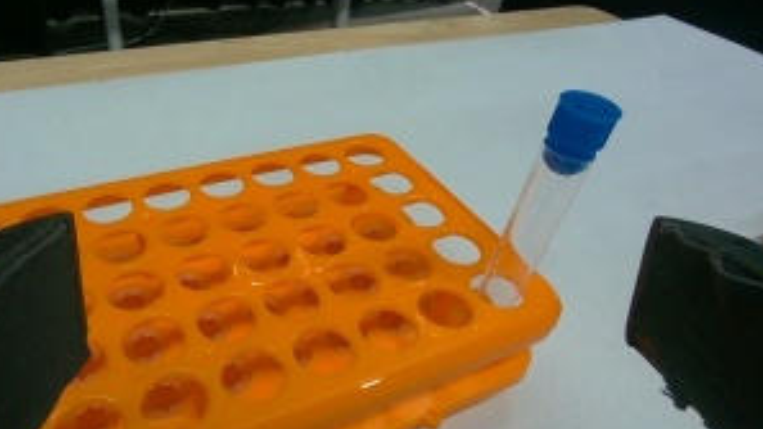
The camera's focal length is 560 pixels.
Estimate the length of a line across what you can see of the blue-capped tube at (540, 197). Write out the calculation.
Physical size ≈ 7.3 cm
Endpoints: (487, 297), (596, 96)
Apparent size = √((596 - 487)² + (297 - 96)²) = 229 px
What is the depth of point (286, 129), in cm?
36.1
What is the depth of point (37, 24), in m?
1.518
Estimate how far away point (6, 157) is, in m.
0.311
